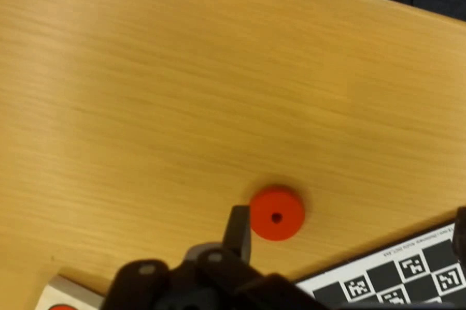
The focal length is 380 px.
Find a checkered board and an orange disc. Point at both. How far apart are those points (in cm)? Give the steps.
Checkered board: at (410, 272), depth ≈ 26.0 cm
Orange disc: at (277, 205), depth ≈ 24.0 cm
Offset across the image ≈ 10.3 cm
Depth offset = 26.0 - 24.0 = 2.0 cm
Straight-line distance = sqrt(offset across the image^2 + depth offset^2) = sqrt(10.3^2 + 2.0^2) = 10.5 cm
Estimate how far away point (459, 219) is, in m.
0.156
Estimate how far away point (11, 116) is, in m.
0.227
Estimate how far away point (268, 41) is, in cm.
21.6
